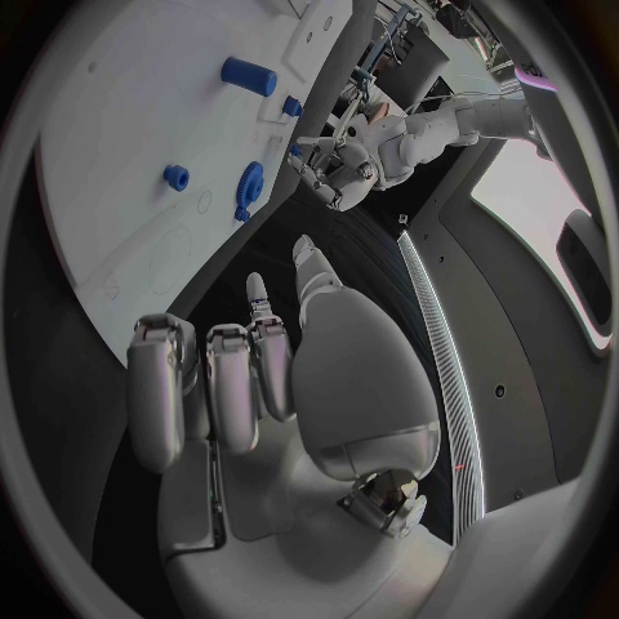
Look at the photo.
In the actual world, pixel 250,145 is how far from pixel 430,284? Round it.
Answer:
Approximately 101 inches.
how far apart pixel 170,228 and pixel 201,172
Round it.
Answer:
Approximately 2 inches.
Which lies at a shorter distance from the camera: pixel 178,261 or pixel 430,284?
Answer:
Pixel 178,261.
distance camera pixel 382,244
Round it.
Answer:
Approximately 88 inches.
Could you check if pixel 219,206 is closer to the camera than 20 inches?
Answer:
Yes.
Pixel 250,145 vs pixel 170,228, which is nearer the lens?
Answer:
Pixel 170,228.
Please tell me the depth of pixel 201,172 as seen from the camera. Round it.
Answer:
Approximately 5 inches.
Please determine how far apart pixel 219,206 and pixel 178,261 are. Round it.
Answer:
Approximately 3 inches.
